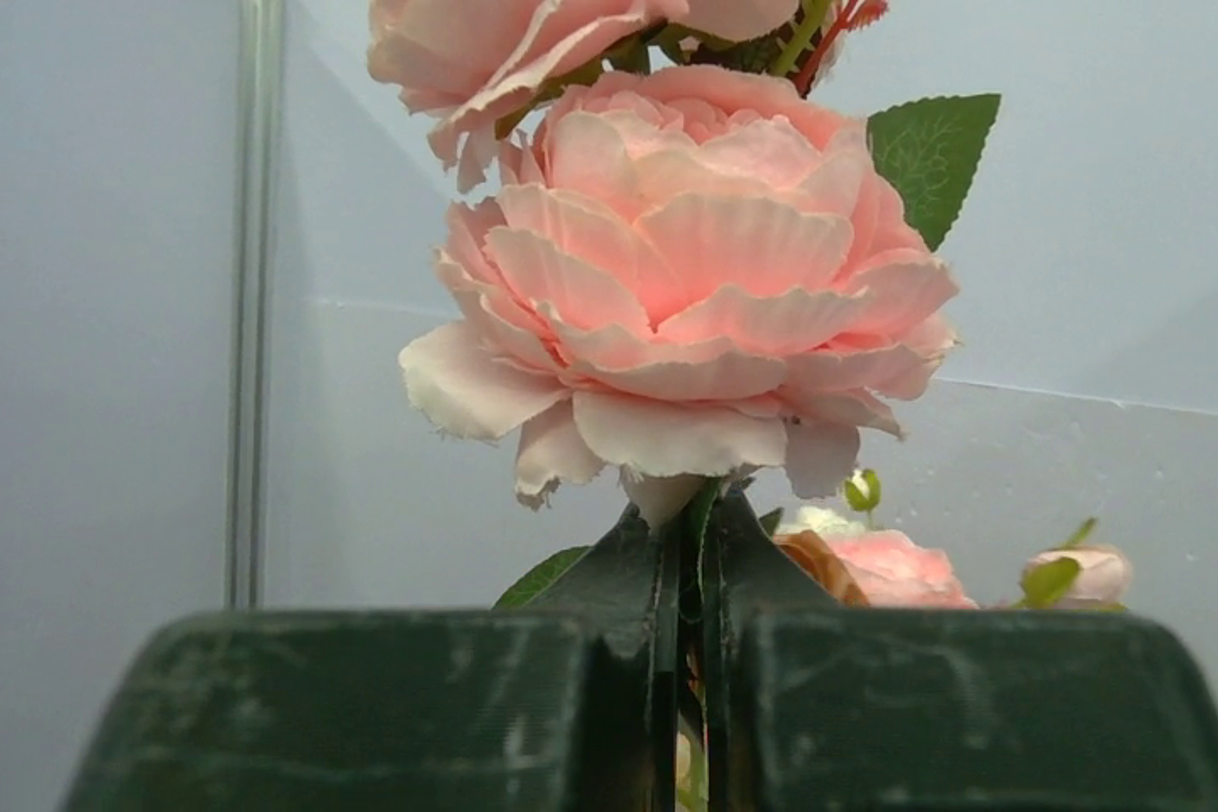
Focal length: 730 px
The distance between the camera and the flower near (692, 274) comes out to 91 millimetres.
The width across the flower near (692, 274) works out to 66 millimetres.
